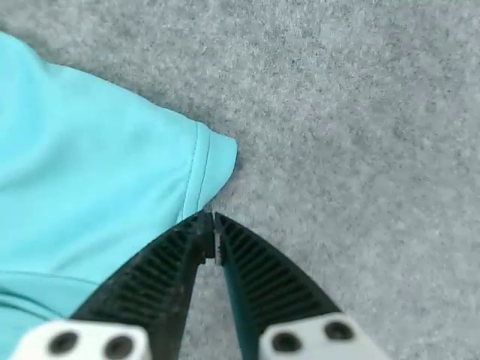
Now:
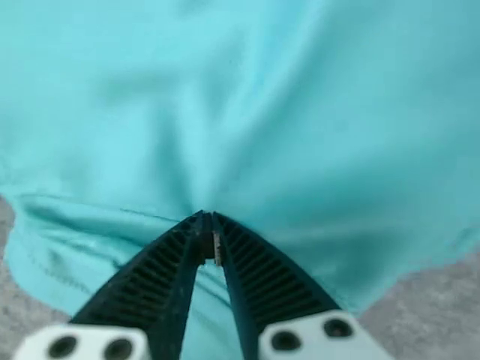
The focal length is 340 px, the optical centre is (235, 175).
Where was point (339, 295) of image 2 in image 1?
hidden
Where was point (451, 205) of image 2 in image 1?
hidden
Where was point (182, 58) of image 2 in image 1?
out of view
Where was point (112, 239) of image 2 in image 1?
out of view
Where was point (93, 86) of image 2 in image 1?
out of view
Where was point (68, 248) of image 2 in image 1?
out of view
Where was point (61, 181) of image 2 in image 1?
out of view
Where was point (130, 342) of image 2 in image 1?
on the gripper
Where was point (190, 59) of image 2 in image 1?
out of view
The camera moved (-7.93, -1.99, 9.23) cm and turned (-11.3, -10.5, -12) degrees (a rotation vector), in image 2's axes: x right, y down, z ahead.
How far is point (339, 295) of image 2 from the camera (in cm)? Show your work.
Match in image 1: hidden, so can't triangulate
Depth by eye ≈ 14.2 cm
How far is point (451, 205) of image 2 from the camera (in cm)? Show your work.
Match in image 1: hidden, so can't triangulate
Depth by eye ≈ 12.3 cm
